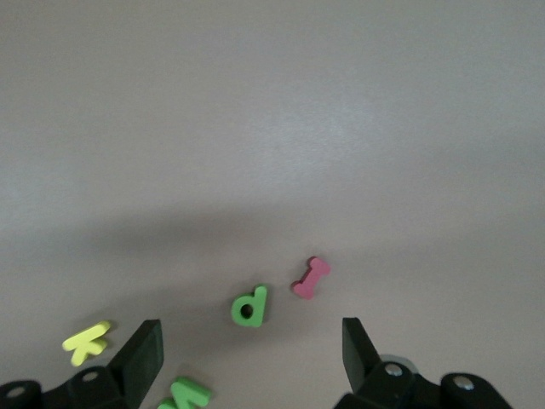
Depth estimate for the point at <130, 343>, please. Report lengths in centimetres. Answer in JSON. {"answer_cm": 12.6}
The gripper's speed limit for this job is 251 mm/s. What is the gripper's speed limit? The gripper's speed limit is 251 mm/s.
Estimate the distance between the camera and the green letter seen at <189, 396>. Report lengths in centimetres. Answer in JSON. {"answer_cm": 25.3}
How far is the point at <170, 79> from the point at <13, 156>, in centimetres? Answer in JSON. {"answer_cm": 12.6}
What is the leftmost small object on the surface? It is a yellow letter-shaped piece.
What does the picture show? Four small colourful letter-shaped pieces lie on a plain grey surface near a black gripper.
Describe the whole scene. A plain, light grey surface fills the view, with soft shadows across it. A few small letter-shaped pieces in yellow, green and pink lie in the lower part. Two black gripper fingers reach in from the bottom edge.
